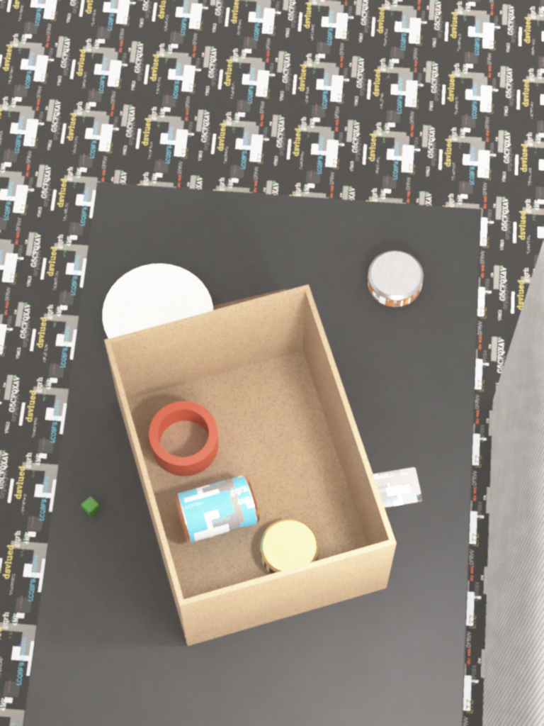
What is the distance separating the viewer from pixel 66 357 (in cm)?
353.2

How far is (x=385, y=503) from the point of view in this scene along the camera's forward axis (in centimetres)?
253.8

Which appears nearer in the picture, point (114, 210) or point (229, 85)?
point (114, 210)

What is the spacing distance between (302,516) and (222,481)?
135 mm

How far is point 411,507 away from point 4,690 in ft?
3.610

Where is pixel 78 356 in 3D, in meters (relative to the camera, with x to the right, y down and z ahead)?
(-0.297, -0.010, 2.632)

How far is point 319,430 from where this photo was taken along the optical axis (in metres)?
2.580

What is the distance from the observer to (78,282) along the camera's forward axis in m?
3.599

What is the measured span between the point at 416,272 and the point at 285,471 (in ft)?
1.233

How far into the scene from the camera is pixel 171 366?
253.7 centimetres

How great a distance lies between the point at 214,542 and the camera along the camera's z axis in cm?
251.2

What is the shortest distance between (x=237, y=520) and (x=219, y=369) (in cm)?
25.8

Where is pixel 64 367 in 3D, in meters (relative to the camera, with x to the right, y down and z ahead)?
(-0.428, 0.009, 3.523)

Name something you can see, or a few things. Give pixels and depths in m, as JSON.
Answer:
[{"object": "cube", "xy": [91, 506], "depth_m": 2.517}]

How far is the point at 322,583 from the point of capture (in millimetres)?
2359

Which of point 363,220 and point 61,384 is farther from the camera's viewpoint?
point 61,384

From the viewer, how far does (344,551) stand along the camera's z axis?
2.507m

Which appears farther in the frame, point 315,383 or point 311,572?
point 315,383
